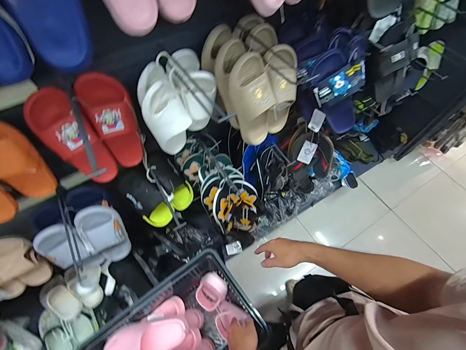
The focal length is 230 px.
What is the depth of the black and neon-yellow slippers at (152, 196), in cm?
92.8
